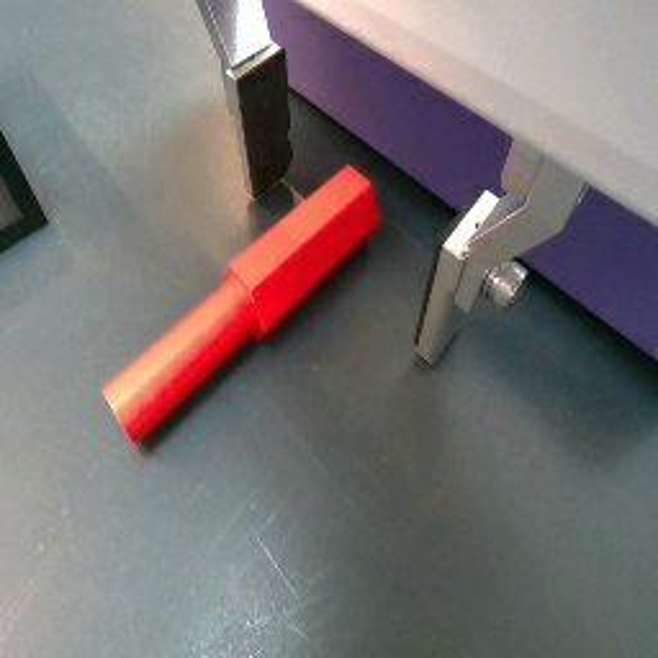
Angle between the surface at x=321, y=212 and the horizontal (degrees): 1
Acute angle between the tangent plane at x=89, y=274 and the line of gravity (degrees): 90
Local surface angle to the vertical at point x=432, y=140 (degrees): 1
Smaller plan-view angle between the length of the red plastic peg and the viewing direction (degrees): 45
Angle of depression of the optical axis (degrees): 54
